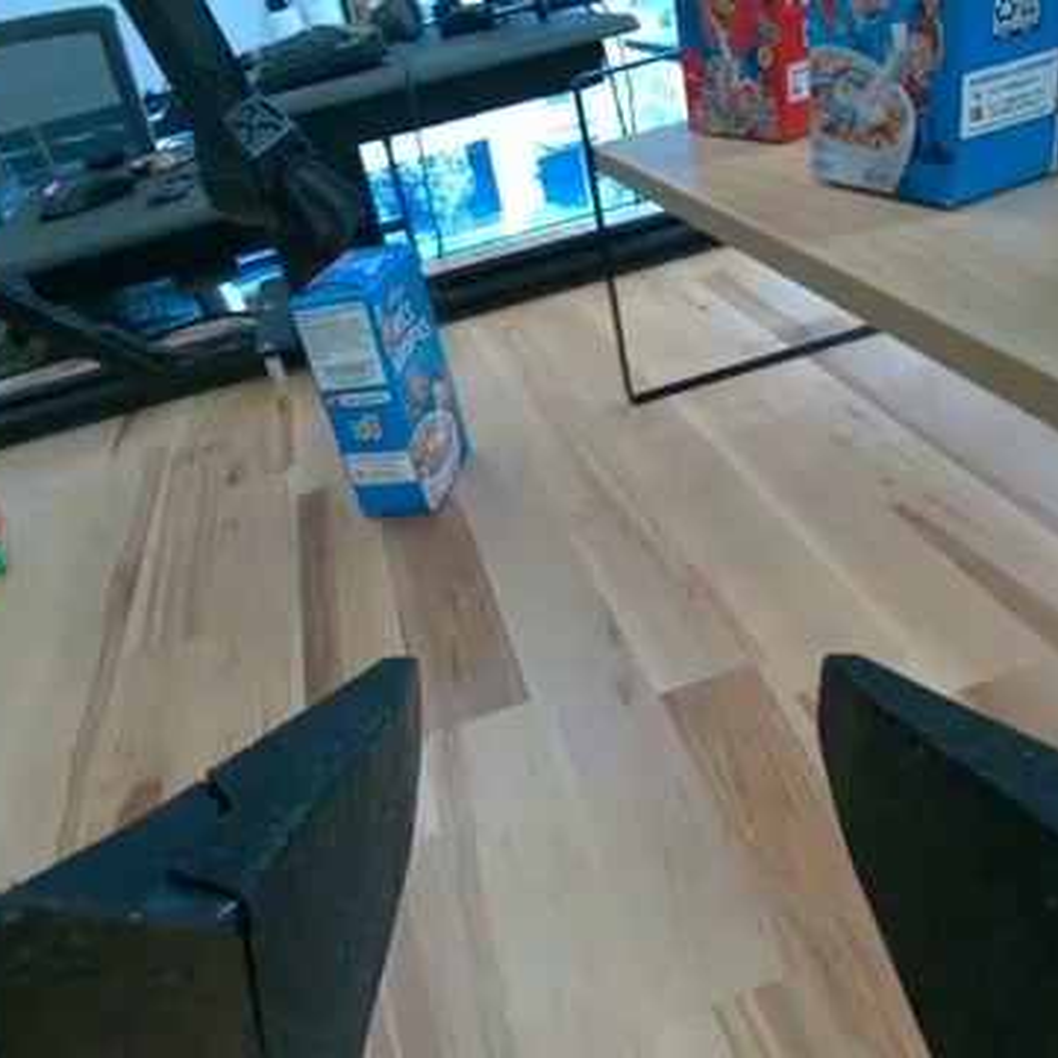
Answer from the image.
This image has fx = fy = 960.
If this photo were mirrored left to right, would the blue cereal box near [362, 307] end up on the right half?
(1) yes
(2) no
(1) yes
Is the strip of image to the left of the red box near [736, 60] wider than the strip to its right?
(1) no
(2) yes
(2) yes
